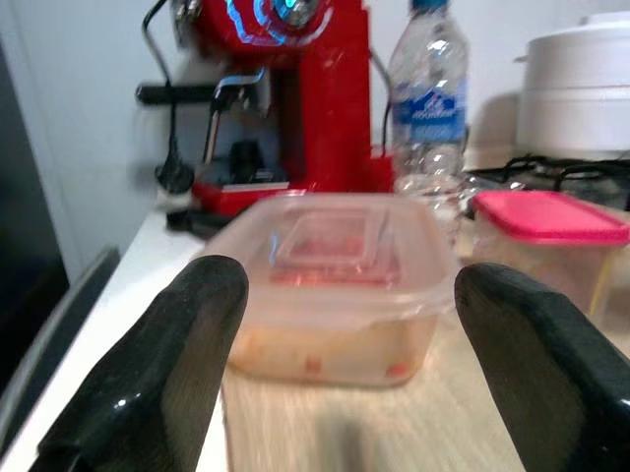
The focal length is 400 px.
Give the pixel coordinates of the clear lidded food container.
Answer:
(340, 285)

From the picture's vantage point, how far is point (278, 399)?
0.19 m

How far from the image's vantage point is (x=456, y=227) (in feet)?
1.18

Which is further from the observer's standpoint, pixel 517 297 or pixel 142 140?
pixel 142 140

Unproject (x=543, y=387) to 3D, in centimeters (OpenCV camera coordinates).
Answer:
(3.7, 2.5, 6.6)

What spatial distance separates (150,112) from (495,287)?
610 mm

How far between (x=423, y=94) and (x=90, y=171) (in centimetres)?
51.8

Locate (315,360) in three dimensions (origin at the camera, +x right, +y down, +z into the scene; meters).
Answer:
(-0.002, 0.059, 0.192)

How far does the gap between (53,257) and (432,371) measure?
566mm

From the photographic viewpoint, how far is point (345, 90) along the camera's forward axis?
1.485 ft

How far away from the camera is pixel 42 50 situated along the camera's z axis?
54.0cm

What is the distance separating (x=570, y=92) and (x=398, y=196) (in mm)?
403

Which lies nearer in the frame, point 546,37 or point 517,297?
point 517,297

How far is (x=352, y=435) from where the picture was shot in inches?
6.69

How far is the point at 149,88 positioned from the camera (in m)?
0.48

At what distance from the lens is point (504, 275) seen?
87mm

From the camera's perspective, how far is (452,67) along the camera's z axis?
313mm

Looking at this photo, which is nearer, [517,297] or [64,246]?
[517,297]
